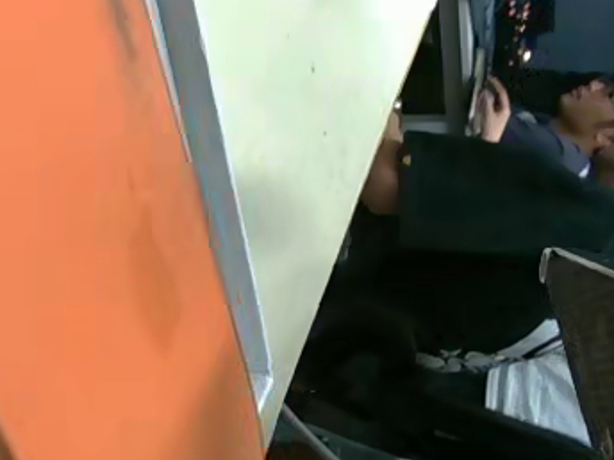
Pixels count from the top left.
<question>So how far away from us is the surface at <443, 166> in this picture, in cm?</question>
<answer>91.3 centimeters, roughly.</answer>
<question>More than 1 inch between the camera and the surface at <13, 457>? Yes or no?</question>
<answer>Yes.</answer>
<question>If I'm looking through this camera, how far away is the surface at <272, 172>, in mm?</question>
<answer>Maybe 257 millimeters.</answer>
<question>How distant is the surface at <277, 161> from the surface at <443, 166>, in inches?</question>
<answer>About 26.7 inches apart.</answer>
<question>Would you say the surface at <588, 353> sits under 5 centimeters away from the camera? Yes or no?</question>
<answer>No.</answer>
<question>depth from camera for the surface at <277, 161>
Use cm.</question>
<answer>The camera is 26.2 centimeters from the surface at <277, 161>.</answer>
